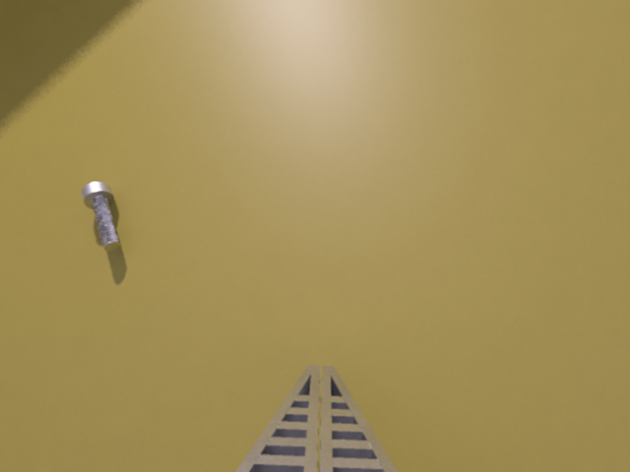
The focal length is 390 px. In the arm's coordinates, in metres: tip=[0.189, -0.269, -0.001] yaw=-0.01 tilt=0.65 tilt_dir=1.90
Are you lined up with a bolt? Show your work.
Bolt: pixel (101, 205)
Where the gripper would land if it went straight down: (327, 382)
Error right in the image ≈ -0.125 m
Error up in the image ≈ 0.088 m
Image right, in the arm's axes = (cos(yaw), sin(yaw)) = (cos(-0.01), sin(-0.01)) = (1.000, -0.010)
Image up, in the arm's axes = (-sin(yaw), cos(yaw)) = (0.010, 1.000)
Move = error right × image right + error up × image up = -0.125 × (1.000, -0.010) + 0.088 × (0.010, 1.000) = (-0.124, 0.089) m
New position = tip + move = (0.189, -0.269) + (-0.124, 0.089) = (0.065, -0.180) m
Length of the move = √((-0.124)² + 0.089²) = 0.153 m
Lined up (within 0.02 m)? 0.153 ≥ 0.02, so no
